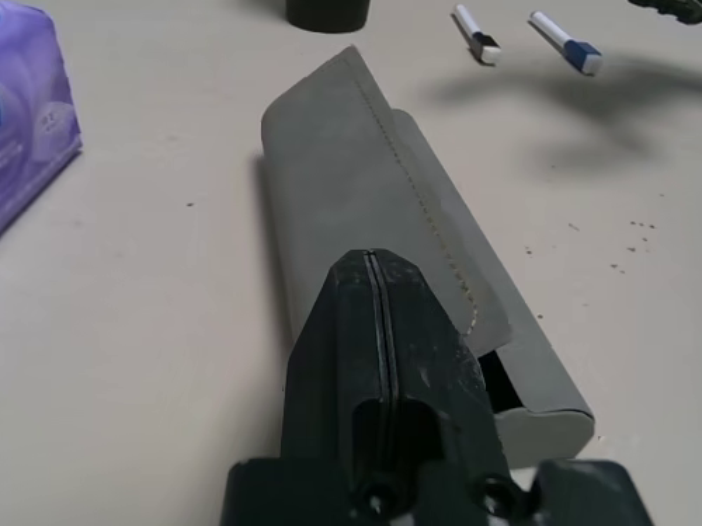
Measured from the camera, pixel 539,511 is 60 millimetres away.
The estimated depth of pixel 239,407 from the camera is 155 millimetres.
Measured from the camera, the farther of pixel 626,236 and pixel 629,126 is pixel 629,126.
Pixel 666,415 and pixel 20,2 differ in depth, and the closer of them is pixel 666,415.
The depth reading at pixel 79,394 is 152 millimetres.
